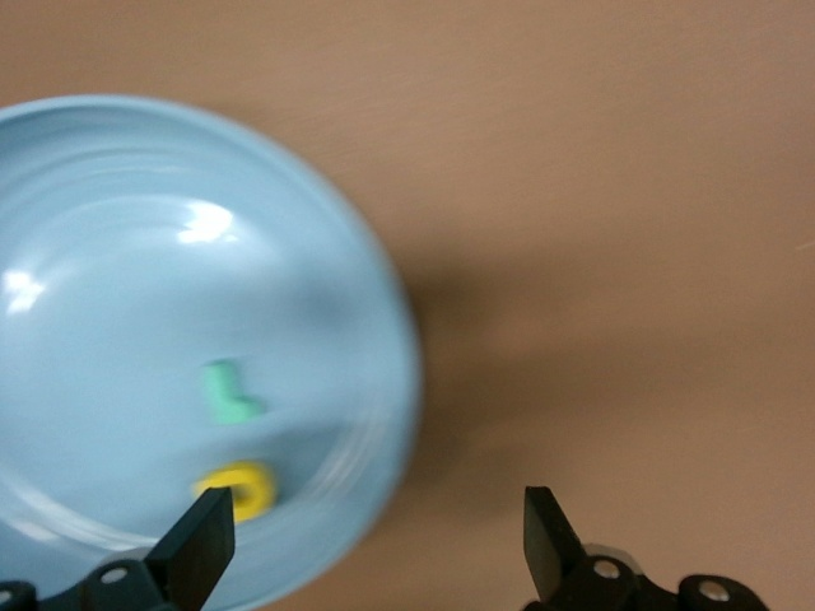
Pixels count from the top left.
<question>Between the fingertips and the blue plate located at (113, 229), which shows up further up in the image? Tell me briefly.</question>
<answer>In the image, the blue plate located at (113, 229) appears further up.</answer>
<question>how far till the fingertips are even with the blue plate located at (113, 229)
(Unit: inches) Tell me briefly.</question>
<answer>0.9 inches more.</answer>
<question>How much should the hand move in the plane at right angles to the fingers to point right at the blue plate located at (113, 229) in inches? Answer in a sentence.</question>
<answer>That's 3.9 inches to the left and 3.6 inches up.</answer>
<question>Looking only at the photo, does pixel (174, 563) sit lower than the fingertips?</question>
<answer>Yes.</answer>
